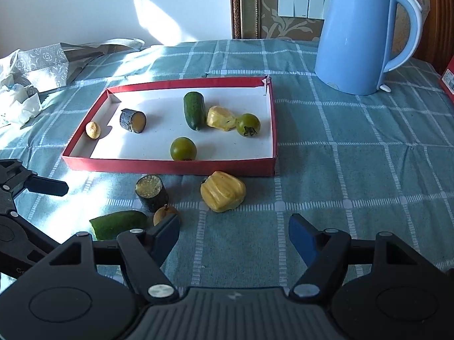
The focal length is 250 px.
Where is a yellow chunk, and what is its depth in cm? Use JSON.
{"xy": [221, 119], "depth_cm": 35.7}
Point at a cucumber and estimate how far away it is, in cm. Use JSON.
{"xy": [194, 108], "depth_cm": 36.8}
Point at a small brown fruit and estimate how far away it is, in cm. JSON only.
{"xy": [92, 129], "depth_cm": 36.0}
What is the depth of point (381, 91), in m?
0.450
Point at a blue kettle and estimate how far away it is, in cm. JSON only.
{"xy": [357, 37], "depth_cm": 36.9}
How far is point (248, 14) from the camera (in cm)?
60.6
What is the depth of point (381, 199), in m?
0.286
